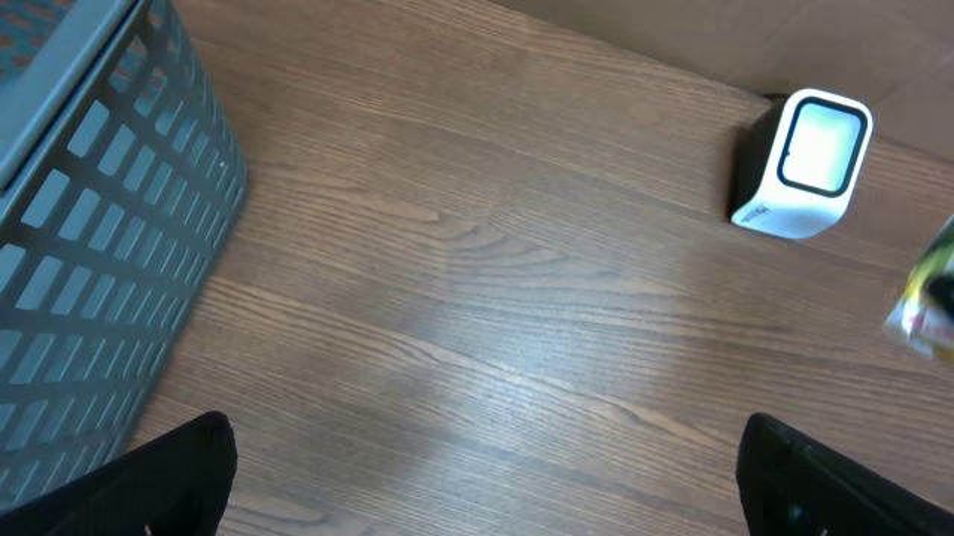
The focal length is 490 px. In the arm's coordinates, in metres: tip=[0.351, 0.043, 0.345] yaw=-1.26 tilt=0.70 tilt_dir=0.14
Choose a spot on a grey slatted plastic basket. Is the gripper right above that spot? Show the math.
Grey slatted plastic basket: pixel (124, 163)
Spot straight below the gripper: (423, 398)
Error right in the picture: about -0.165 m
Error up in the picture: about 0.122 m
Picture right, in the arm's axes = (cos(yaw), sin(yaw)) = (cos(-1.26), sin(-1.26)) = (0.306, -0.952)
Picture up, in the arm's axes = (-sin(yaw), cos(yaw)) = (0.952, 0.306)
Move = error right * picture right + error up * picture up = -0.165 * (0.306, -0.952) + 0.122 * (0.952, 0.306) = (0.066, 0.194) m
New position = tip + move = (0.351, 0.043) + (0.066, 0.194) = (0.417, 0.237) m
Distance to move = sqrt(0.066^2 + 0.194^2) = 0.205 m
Lined up (within 0.02 m)? 0.205 >= 0.02, so no
